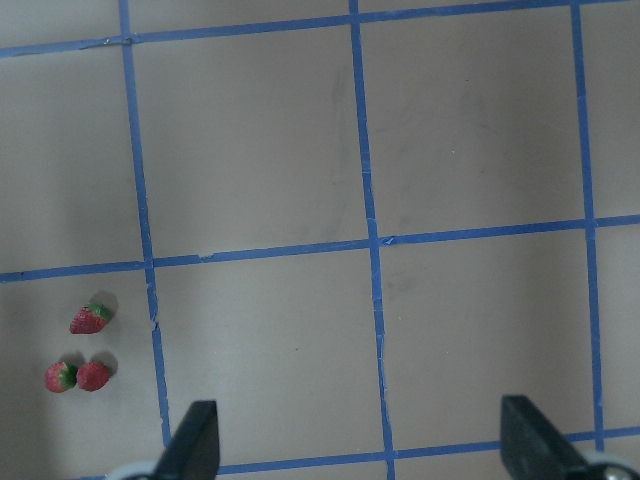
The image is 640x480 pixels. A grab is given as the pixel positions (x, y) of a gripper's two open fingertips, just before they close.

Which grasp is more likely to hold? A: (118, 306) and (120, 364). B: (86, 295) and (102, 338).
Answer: B

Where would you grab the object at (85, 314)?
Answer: [[83, 295], [104, 339]]

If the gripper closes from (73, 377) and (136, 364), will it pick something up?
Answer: No

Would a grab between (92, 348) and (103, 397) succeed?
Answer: Yes

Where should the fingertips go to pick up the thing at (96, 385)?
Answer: [[86, 345], [107, 399]]

